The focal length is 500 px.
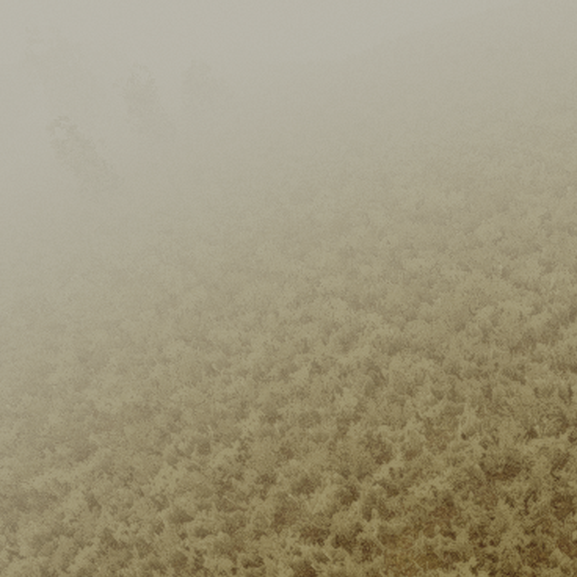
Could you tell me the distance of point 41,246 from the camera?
20.2 metres

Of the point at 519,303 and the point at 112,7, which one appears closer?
the point at 519,303

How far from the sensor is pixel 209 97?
1349 inches

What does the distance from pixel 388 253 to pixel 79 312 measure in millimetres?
8582

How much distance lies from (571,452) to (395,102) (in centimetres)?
2051

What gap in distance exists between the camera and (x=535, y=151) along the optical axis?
1448 centimetres

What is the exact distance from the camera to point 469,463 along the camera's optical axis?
618cm

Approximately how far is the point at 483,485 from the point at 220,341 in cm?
657

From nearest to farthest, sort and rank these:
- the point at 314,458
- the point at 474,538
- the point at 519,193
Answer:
1. the point at 474,538
2. the point at 314,458
3. the point at 519,193

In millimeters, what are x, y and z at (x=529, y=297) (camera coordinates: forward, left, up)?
(9058, -4583, -153)

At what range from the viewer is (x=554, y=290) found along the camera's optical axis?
8.76 metres

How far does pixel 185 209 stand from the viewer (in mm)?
21124

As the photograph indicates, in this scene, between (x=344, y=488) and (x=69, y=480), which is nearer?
(x=344, y=488)

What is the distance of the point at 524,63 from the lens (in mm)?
23390

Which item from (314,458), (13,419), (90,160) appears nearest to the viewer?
(314,458)

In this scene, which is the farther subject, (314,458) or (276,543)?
(314,458)

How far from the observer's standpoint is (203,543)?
6.77 m

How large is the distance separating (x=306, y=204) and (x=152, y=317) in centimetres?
604

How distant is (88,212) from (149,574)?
1798 cm

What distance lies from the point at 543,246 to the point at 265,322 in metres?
6.34

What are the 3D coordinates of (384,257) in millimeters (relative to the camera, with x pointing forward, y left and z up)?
(12387, -2422, 714)

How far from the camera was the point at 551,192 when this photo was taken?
12556 mm
